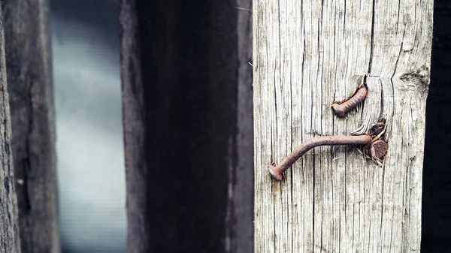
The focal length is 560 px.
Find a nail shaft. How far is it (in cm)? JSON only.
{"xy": [312, 145], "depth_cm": 27.8}
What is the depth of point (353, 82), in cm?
28.4
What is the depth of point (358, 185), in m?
0.290
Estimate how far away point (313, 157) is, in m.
0.288
